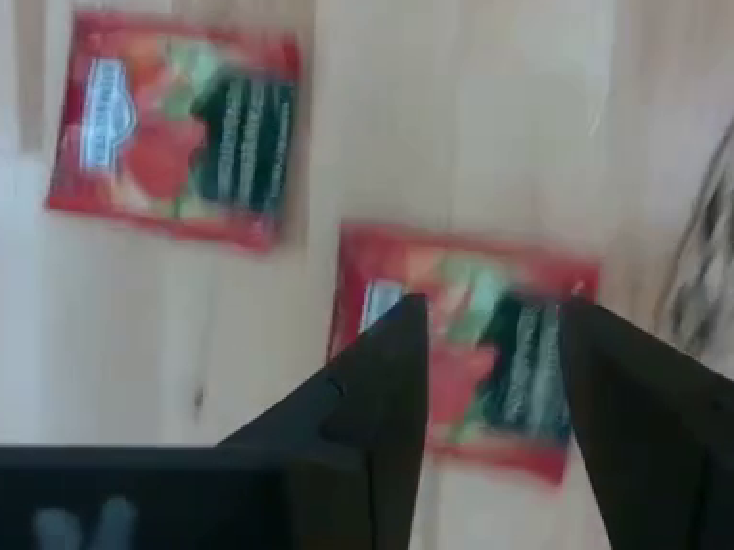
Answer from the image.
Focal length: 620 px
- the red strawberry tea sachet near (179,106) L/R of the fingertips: left
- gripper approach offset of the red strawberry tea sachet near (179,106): 9 cm
